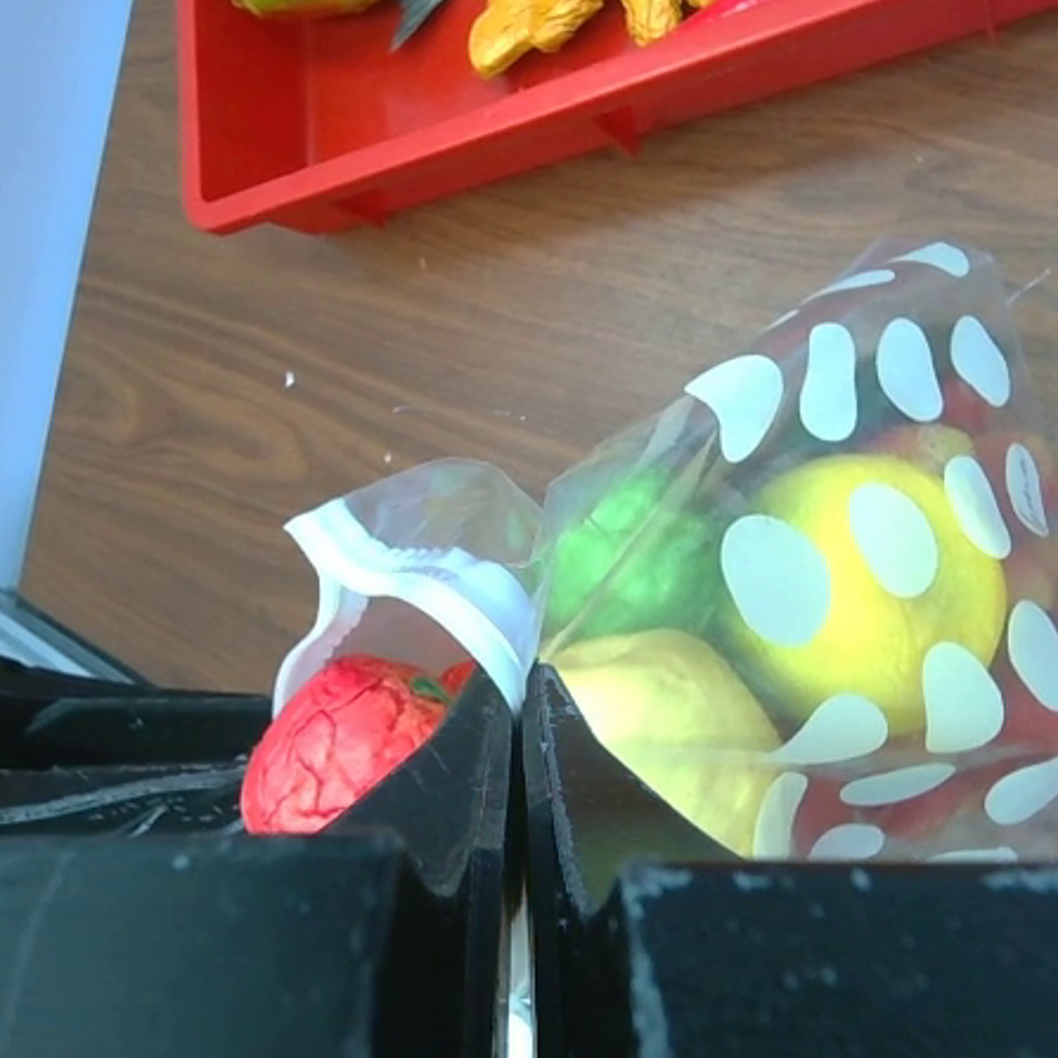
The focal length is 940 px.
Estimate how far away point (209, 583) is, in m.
0.58
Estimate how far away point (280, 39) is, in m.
0.51
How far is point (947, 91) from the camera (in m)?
0.35
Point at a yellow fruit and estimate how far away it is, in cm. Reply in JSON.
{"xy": [857, 571], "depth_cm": 21.9}
